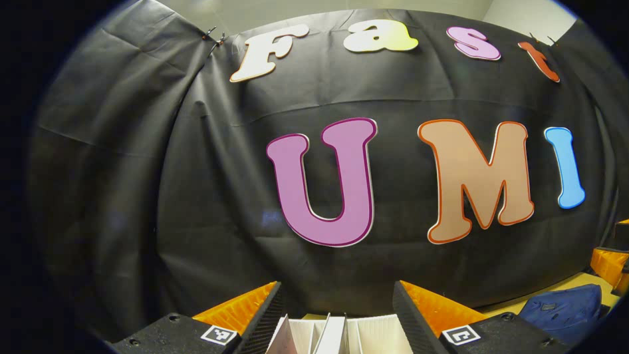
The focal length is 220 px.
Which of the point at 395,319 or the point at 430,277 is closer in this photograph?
the point at 395,319

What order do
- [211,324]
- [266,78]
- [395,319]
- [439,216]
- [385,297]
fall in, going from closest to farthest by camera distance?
[211,324], [395,319], [439,216], [385,297], [266,78]

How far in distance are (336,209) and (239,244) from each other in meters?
0.319

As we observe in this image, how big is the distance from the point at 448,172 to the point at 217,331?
470 mm

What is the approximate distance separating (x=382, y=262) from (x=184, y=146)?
65.5 cm

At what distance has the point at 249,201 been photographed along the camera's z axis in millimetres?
571

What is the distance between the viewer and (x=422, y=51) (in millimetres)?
462

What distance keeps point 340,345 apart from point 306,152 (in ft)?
1.475

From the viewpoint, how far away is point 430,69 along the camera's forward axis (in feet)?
1.467

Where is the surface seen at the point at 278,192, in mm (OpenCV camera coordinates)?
(-93, 45, 548)

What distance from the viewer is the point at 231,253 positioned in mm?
555

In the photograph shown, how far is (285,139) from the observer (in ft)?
1.749

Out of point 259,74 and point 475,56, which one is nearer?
point 475,56

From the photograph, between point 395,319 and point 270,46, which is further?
point 270,46

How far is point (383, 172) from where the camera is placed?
1.467ft

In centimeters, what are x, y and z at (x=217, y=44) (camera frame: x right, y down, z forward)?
(-47.1, -69.5, 73.1)

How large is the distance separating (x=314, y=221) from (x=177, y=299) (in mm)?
503

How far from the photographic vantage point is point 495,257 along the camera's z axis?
13.71 inches

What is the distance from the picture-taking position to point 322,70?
0.559 metres

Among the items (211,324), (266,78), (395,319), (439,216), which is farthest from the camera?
(266,78)

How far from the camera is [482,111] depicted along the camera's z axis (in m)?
0.385

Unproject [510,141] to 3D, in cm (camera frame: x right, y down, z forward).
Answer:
(48.5, -11.5, 35.7)

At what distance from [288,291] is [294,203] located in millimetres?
326
